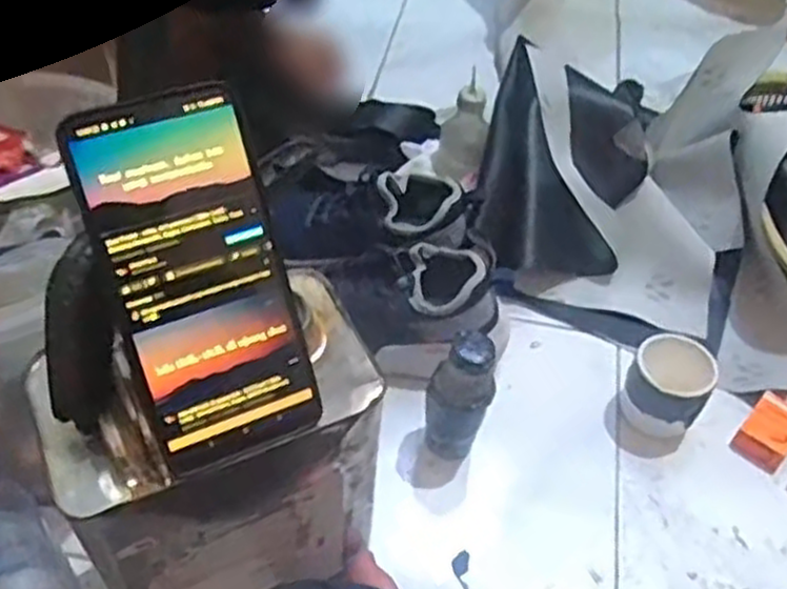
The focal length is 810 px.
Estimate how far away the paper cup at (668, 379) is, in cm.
67.3
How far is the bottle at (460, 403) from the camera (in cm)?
62.5
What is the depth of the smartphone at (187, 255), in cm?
36.9
